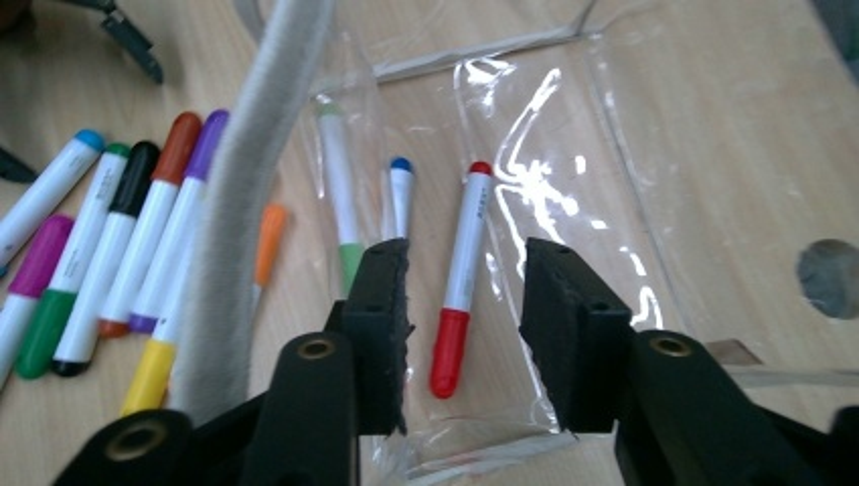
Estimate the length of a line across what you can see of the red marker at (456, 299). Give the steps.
Actual size ≈ 13.9 cm
Opposite edges: (440, 397), (480, 162)
Size in pixels = sqrt((480 - 440)^2 + (397 - 162)^2) = 238 px
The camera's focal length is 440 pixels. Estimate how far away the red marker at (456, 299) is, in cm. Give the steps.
Distance from the camera = focal length * actual size / size in pixels = 440 * 13.9 / 238 = 25.7 cm
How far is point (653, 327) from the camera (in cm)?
26.3
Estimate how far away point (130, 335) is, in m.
0.246
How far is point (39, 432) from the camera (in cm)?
23.3
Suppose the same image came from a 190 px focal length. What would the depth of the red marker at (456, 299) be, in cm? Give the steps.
Distance from the camera = focal length * actual size / size in pixels = 190 * 13.9 / 238 = 11.1 cm
